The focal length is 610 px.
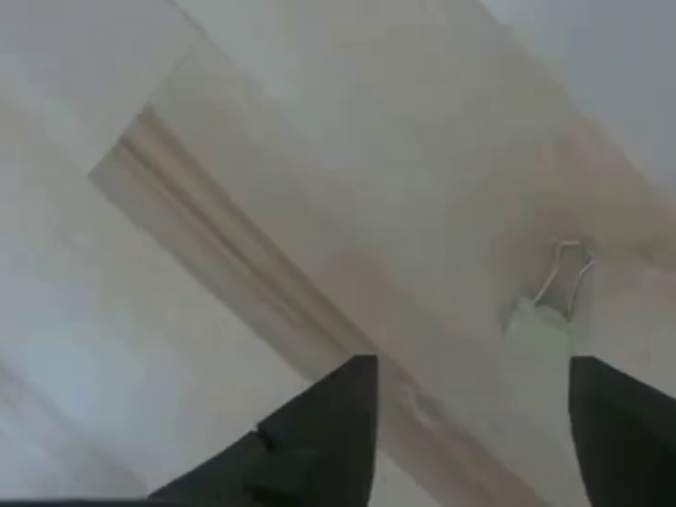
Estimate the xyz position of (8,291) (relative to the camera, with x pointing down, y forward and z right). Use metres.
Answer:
(0.009, 0.157, -0.079)

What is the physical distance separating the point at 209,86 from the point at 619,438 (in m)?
0.10

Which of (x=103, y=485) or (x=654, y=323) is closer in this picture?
(x=654, y=323)

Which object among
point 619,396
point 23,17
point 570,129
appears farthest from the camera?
point 23,17

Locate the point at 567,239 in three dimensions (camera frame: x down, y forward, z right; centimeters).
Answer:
(-0.3, 12.4, 4.9)

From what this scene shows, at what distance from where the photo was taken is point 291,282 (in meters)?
0.14

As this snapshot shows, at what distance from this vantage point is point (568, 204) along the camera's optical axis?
12.2cm

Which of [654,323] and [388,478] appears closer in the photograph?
[654,323]

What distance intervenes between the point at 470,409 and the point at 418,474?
2.2 centimetres

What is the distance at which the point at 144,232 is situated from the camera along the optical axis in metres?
0.14

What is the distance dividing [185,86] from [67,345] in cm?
7.1

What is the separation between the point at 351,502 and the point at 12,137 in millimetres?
115

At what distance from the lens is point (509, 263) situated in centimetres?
12.8

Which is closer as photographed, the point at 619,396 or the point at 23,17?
the point at 619,396

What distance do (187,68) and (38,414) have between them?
0.10 meters

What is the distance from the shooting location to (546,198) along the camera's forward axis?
0.404 feet

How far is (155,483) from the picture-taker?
16.2cm

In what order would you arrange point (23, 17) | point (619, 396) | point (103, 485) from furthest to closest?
1. point (103, 485)
2. point (23, 17)
3. point (619, 396)

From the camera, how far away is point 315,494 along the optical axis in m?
0.07

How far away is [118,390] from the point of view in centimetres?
15.7

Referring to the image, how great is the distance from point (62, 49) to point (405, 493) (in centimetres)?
12.7

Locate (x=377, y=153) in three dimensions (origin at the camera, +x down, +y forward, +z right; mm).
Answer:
(-21, 129, 9)

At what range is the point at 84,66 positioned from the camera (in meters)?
0.14
